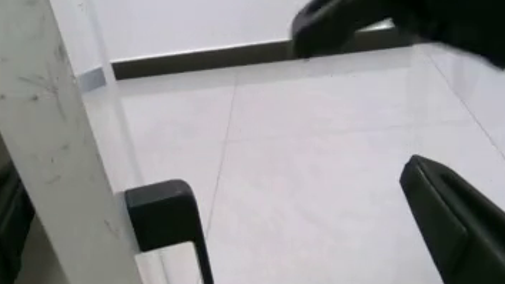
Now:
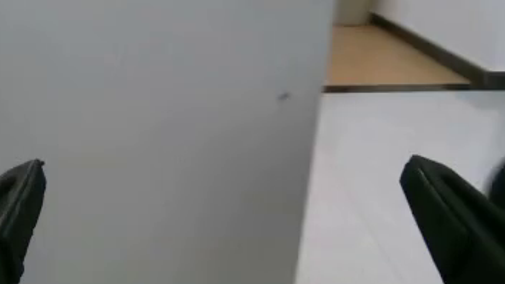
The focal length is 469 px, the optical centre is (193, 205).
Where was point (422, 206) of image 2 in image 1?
on the gripper
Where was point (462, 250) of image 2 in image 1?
on the gripper
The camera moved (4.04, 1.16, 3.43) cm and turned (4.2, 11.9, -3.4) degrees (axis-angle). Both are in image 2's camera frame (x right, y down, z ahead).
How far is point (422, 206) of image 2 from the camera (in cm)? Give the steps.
Same point in image 1: it moves with the camera, so can't triangulate
Estimated depth ≈ 12.0 cm
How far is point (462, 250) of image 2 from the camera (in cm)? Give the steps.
Same point in image 1: it moves with the camera, so can't triangulate
Estimated depth ≈ 10.2 cm
